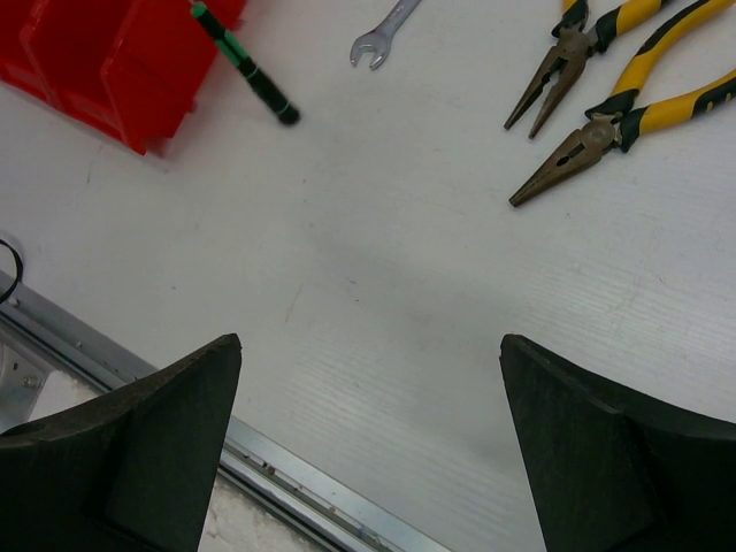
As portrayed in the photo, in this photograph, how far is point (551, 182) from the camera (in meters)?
0.26

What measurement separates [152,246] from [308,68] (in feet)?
0.63

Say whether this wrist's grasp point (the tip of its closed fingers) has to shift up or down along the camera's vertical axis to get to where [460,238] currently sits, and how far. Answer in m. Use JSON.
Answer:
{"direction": "up", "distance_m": 0.048}

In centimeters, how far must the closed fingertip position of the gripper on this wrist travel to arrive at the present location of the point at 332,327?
15.1

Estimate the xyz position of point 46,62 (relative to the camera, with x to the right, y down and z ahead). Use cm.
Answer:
(-27.4, -18.1, 37.5)

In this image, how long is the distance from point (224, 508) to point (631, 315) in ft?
0.89

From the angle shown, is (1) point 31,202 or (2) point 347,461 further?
(1) point 31,202

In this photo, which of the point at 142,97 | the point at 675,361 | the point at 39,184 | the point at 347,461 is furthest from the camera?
the point at 39,184

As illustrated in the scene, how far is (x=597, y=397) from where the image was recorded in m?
0.09

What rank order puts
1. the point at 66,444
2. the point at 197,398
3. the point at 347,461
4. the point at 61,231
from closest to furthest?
the point at 66,444 < the point at 197,398 < the point at 347,461 < the point at 61,231

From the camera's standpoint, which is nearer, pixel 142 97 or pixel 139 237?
pixel 142 97

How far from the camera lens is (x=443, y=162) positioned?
11.64 inches

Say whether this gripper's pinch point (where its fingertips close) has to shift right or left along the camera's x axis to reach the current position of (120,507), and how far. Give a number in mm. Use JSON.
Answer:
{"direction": "left", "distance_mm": 43}

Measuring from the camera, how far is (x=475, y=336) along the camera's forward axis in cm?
26.4

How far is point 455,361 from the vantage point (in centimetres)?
26.4

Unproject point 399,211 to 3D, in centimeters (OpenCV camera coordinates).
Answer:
(1.7, -4.5, 29.9)

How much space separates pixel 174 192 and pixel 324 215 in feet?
0.48

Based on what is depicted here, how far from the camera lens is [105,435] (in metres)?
0.08

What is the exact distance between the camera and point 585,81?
0.27 m

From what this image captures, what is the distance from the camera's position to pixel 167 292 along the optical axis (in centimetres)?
35.4

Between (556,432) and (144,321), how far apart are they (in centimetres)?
33.8

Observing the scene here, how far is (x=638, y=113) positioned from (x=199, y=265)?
12.20 inches

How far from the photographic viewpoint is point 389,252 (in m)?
0.29

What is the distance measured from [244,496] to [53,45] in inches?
15.43

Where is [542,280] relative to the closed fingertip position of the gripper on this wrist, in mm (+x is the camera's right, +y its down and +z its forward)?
(98, -23, 109)

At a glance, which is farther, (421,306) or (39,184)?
(39,184)

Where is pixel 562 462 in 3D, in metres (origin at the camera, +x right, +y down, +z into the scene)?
(0.043, 0.042, 0.102)
